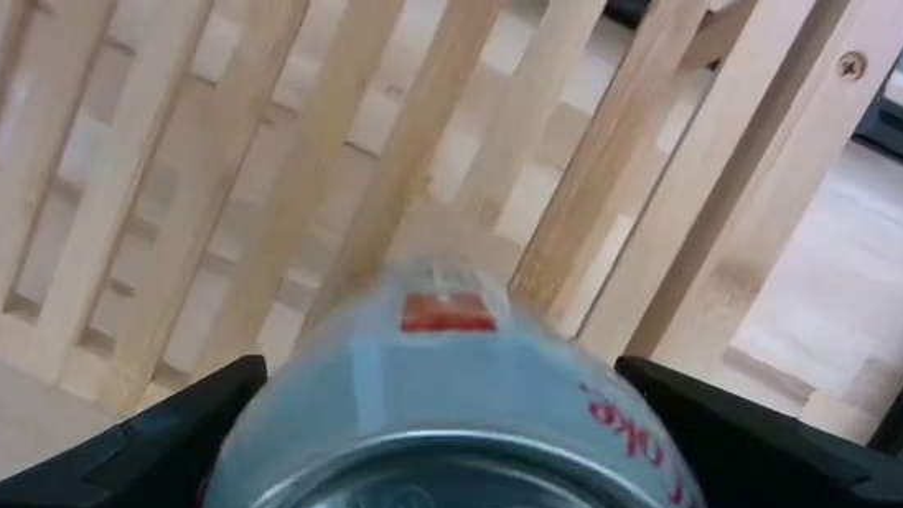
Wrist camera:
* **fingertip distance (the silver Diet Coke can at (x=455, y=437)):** 5.0 cm.
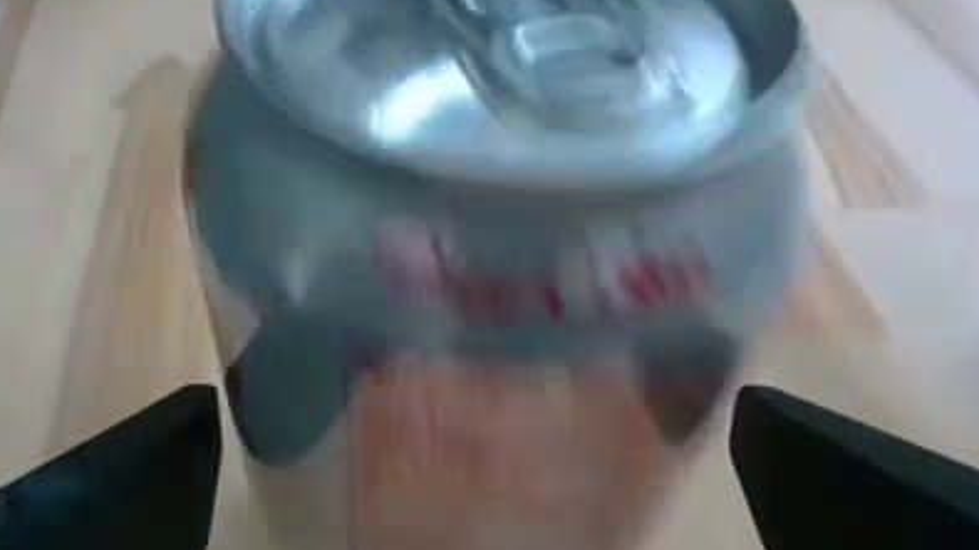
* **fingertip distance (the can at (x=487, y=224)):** 4.7 cm.
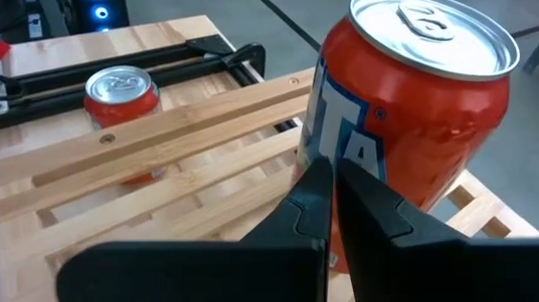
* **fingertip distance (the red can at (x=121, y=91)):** 26.9 cm.
